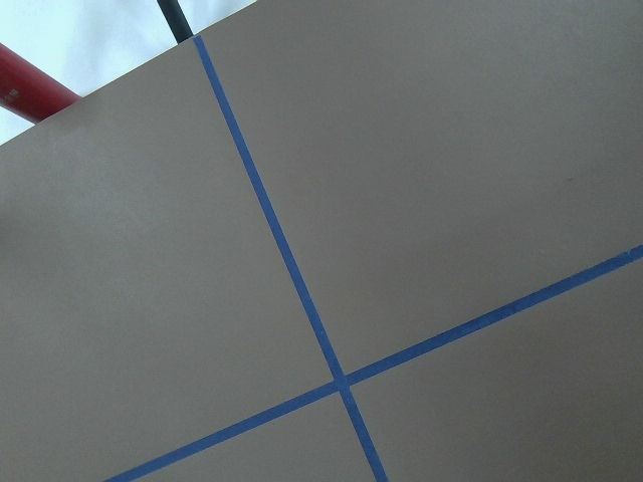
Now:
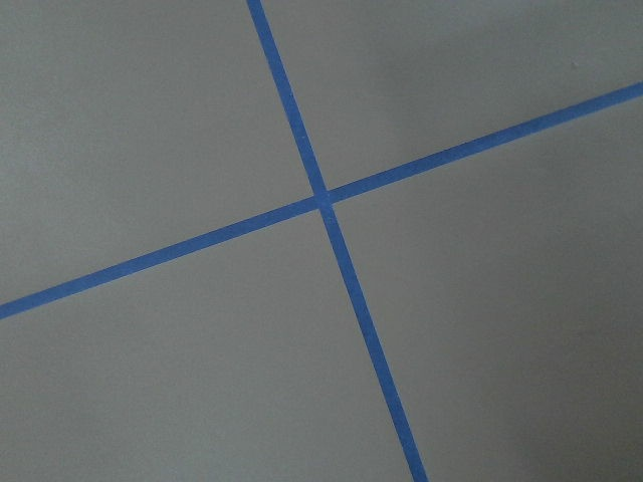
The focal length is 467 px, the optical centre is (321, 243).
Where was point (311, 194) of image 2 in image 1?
[332, 379]
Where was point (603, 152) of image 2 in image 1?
[577, 326]
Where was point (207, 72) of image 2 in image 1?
[246, 287]
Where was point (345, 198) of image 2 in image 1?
[359, 381]
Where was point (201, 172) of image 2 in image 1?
[245, 366]
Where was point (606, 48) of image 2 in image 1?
[566, 237]
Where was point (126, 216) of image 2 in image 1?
[191, 405]
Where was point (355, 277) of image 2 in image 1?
[374, 449]
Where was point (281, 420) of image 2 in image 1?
out of view
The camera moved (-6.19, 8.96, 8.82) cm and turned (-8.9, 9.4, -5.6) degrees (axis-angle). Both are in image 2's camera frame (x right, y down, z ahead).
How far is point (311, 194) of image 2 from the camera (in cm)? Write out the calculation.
In image 1: (332, 379)
Lens distortion: small
Corrected for the turn = (332, 379) rotated by (8.9, -9.4, 5.6) degrees = (246, 301)
Parallax in y = 301 - 194 = 107 px
Pixels from centre = 301 - 243 = 58 px
Depth = (focal length * move down - pixels from centre * move ahead) / parallax = (467 * 8.96 - 58 * 8.82) / 107 = (4184.32 - 511.56) / 107 = 3672.76 / 107 = 34.3 cm
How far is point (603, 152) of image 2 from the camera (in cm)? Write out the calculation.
In image 1: (577, 326)
Lens distortion: small
Corrected for the turn = (577, 326) rotated by (8.9, -9.4, 5.6) degrees = (476, 268)
Parallax in x = 476 - 603 = -127 px
Pixels from centre = 476 - 321 = 155 px
Depth = (focal length * move right - pixels from centre * move ahead) / parallax = (467 * (-6.19) - 155 * 8.82) / (-127) = (-2890.73 - 1367.1) / (-127) = -4257.83 / (-127) = 33.5 cm
